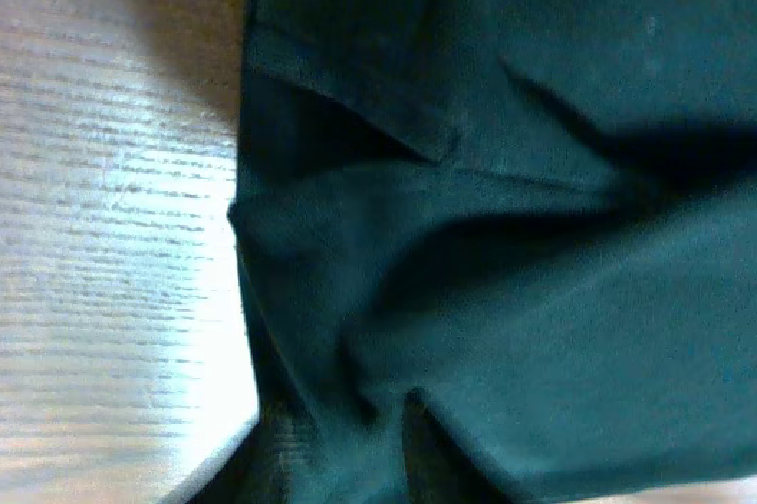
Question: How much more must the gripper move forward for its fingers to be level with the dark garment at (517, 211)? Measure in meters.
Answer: 0.064 metres

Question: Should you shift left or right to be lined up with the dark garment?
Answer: right

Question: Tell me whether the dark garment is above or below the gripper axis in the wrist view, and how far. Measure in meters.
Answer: up 0.018 metres

